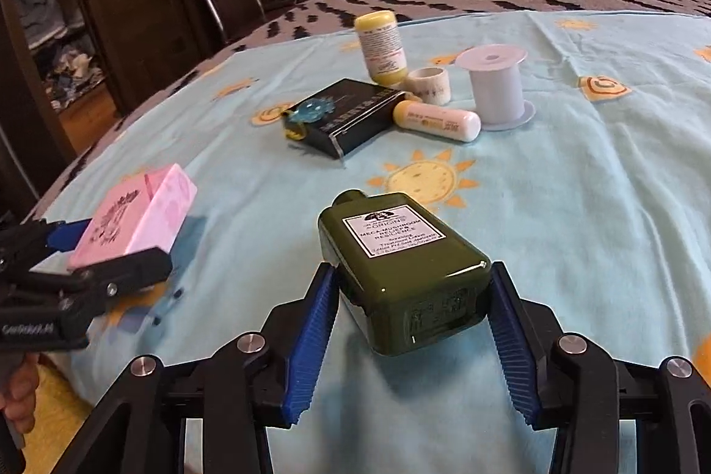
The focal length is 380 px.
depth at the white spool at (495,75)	22 centimetres
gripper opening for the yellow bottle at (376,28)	3 centimetres
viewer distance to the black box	25 centimetres
